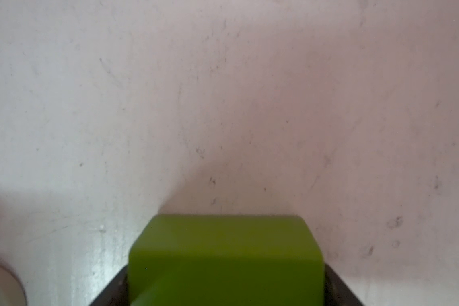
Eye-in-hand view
How far off is the green building block at (227,277) from the fingertips in each gripper direction? I need it in millimetres. A rough figure will do. Return JSON. Use signs: + is right and up and forward. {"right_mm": -1, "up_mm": 13, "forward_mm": -9}
